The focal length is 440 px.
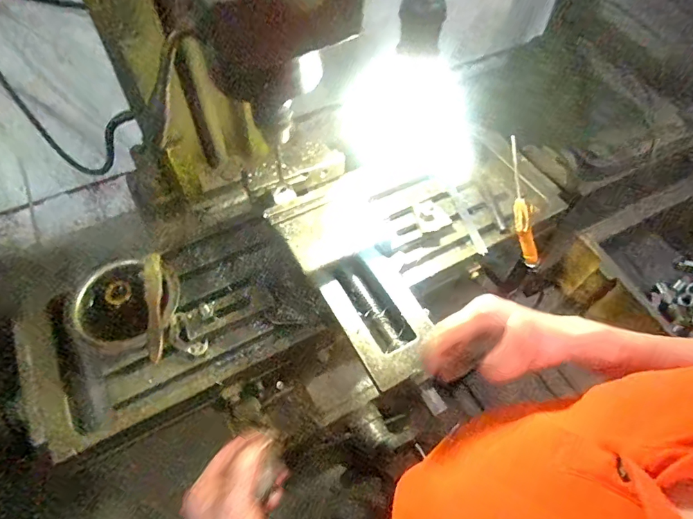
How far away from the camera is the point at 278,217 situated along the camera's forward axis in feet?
1.76

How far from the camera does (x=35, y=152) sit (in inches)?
57.31

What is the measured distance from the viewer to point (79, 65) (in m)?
1.30

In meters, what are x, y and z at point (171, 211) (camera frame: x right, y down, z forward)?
(-0.373, -0.102, 0.947)

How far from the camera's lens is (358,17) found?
0.60m

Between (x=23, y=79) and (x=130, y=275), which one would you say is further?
(x=23, y=79)

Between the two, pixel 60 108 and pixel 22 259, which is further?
pixel 22 259

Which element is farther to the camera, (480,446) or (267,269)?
(267,269)

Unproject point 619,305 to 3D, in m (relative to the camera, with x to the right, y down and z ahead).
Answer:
(0.430, 0.073, 0.687)

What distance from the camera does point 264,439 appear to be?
36.8 centimetres

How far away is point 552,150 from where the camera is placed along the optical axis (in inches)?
32.65

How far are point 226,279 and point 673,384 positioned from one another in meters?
0.53

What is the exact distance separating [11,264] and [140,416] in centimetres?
153.2

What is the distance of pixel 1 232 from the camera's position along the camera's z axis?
1582 millimetres

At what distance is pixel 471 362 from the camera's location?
383 millimetres

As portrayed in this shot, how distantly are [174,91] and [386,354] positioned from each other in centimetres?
64.6

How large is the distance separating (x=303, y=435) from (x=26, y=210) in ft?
4.66

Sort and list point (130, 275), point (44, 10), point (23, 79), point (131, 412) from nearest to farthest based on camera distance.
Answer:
point (131, 412) < point (130, 275) < point (44, 10) < point (23, 79)

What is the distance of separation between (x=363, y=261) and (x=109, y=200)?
1453mm

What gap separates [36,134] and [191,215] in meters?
0.89

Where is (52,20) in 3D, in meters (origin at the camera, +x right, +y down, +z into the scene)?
(-0.771, -0.628, 1.181)

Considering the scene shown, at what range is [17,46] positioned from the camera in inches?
47.67

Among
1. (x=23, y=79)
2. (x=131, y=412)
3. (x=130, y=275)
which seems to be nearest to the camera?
(x=131, y=412)
